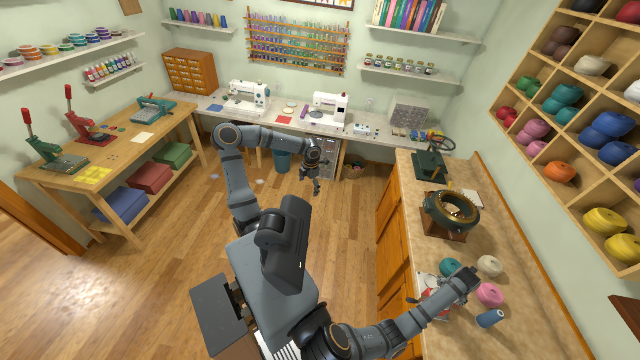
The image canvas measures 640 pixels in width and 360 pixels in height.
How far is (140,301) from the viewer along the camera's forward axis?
5.784 ft

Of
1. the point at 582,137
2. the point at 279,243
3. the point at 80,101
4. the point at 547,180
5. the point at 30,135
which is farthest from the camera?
the point at 80,101

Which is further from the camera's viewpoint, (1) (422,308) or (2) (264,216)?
(1) (422,308)

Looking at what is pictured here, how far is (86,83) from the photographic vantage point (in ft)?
5.680

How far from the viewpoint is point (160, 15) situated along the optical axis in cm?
231.5

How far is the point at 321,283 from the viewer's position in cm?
199.5

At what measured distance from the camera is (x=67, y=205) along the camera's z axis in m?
1.708

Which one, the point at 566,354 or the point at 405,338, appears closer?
the point at 405,338

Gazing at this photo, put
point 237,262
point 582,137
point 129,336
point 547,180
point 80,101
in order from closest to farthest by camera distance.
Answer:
1. point 237,262
2. point 582,137
3. point 547,180
4. point 129,336
5. point 80,101

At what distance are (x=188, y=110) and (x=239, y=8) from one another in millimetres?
1119

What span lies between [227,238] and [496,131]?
2457 mm

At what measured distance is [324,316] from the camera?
563mm

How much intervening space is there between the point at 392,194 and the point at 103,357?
2339 mm

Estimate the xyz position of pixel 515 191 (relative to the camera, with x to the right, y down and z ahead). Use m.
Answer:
(1.230, 0.072, 1.436)

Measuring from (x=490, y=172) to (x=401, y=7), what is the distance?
1504mm

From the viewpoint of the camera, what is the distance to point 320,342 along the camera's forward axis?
51.8cm

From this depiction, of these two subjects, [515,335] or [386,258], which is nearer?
[515,335]

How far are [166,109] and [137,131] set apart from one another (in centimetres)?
31.5

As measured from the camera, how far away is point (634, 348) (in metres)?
0.804

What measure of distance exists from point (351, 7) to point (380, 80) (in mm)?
737

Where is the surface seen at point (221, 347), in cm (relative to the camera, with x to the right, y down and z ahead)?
(-22.0, 37.5, 51.1)

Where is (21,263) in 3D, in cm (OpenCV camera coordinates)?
(-244.8, 68.5, 187.1)

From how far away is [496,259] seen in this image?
1.213m
